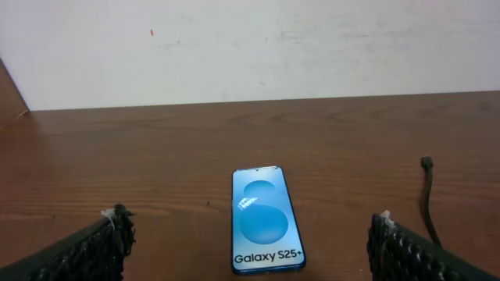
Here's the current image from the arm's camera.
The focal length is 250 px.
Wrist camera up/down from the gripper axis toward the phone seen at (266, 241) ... down
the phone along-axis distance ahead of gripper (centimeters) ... 12.4
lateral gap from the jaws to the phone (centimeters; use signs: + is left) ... -1.6
